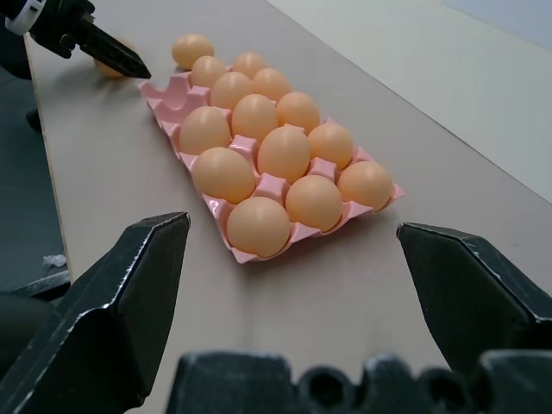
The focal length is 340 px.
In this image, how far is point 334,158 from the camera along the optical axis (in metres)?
0.271

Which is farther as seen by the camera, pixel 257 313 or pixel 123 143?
pixel 123 143

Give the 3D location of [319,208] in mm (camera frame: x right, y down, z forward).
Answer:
(32, 1, 229)

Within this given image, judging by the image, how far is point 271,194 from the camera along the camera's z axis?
243 mm

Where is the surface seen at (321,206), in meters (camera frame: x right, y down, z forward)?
(0.033, 0.000, 0.229)

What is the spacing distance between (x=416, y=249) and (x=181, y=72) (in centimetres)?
39.4

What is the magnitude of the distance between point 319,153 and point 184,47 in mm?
233

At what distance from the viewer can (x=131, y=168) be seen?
11.80 inches

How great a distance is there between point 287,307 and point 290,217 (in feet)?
0.195

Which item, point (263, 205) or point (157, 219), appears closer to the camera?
point (157, 219)

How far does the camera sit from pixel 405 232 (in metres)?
0.099

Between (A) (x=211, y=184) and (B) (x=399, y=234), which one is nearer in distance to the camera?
(B) (x=399, y=234)

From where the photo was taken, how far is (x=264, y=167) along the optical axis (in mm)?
259

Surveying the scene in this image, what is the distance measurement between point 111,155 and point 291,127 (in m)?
0.168

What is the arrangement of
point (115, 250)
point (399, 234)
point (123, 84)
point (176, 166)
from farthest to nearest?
point (123, 84) > point (176, 166) > point (399, 234) > point (115, 250)

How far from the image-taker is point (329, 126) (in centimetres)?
27.8

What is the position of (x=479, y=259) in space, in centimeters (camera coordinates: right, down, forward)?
(4.3, 1.1, 6.9)

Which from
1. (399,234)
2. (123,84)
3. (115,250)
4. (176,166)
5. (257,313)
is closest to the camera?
(115,250)

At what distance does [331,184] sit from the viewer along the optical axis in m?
0.238

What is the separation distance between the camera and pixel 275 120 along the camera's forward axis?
0.291m

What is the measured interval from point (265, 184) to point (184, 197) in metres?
0.077

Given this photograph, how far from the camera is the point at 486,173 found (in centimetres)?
32.8

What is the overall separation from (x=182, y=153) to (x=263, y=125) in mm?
69
